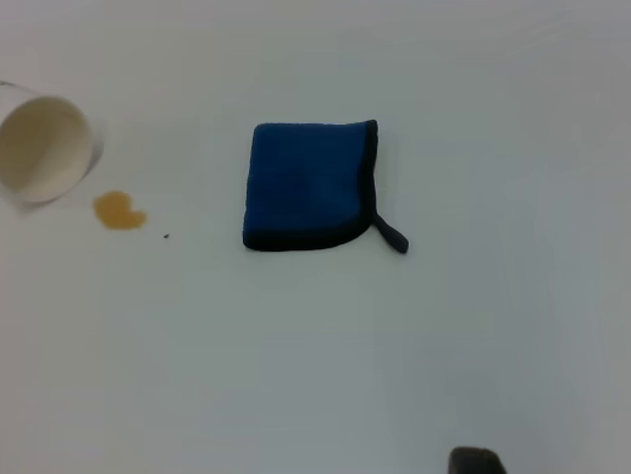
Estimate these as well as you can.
required jaw opening for the stain at pixel (114, 211) (cm): 3.1
the stain at pixel (114, 211) camera range (cm): 61.9
